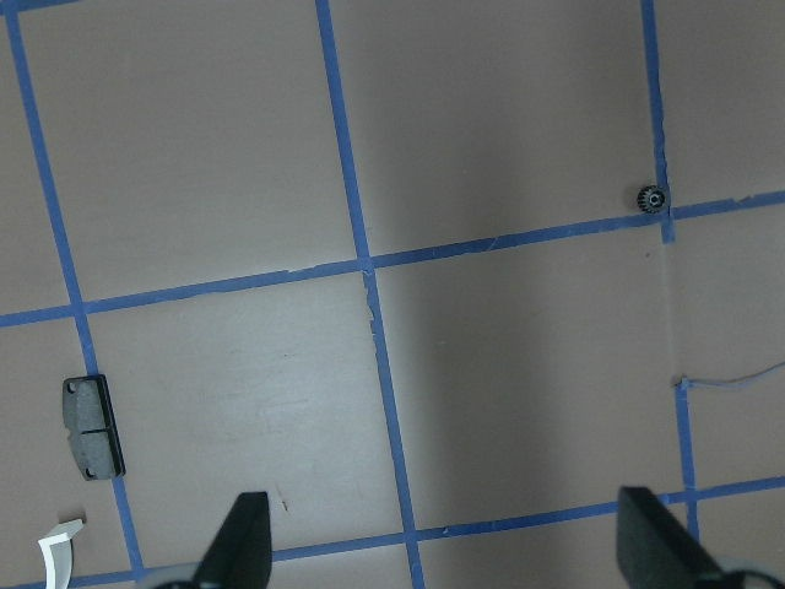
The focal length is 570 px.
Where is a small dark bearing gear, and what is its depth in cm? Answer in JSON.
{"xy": [653, 199], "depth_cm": 44.5}
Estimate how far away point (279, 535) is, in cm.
49.5
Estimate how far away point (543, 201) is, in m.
0.451
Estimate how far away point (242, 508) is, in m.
0.134
